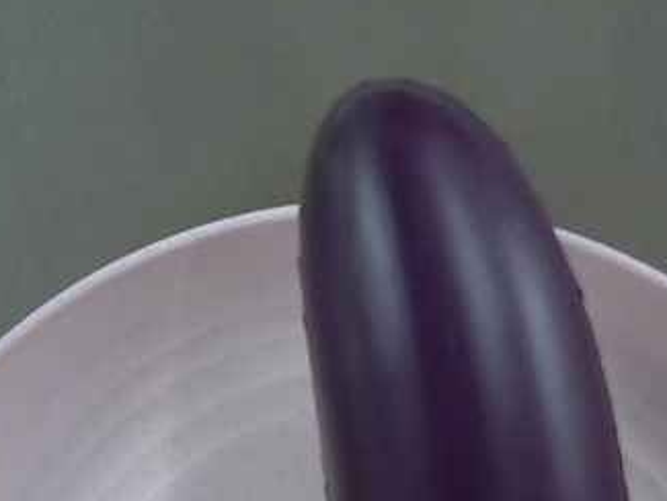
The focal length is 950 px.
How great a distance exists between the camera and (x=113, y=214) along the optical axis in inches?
9.05

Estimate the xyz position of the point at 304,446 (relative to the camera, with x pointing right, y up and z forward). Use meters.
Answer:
(-0.006, -0.043, 0.207)

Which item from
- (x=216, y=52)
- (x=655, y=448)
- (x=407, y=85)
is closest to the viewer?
(x=655, y=448)

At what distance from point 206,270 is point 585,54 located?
97mm

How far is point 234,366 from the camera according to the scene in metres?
0.207

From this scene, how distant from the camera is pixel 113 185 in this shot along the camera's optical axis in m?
0.231

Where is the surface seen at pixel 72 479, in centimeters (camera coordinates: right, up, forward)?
(-5.6, -5.0, 20.7)

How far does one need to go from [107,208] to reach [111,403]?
49 mm

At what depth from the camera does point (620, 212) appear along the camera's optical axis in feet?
0.677

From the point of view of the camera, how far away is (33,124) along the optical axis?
0.238 metres

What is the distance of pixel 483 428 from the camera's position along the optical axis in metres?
0.153

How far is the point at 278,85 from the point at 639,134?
83mm

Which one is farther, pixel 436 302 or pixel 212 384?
pixel 212 384

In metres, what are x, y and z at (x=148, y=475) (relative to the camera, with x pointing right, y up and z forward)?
(-0.041, -0.049, 0.209)

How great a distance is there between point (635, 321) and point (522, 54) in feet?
0.228

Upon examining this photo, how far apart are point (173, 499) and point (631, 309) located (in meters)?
0.106

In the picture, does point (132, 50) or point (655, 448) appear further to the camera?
point (132, 50)

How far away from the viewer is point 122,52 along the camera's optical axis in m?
0.237

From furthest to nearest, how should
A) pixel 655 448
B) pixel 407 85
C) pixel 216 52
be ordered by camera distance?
pixel 216 52
pixel 407 85
pixel 655 448

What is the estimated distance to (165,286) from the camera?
0.196 metres

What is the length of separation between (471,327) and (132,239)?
0.099 m

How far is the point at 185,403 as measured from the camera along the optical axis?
20.9cm
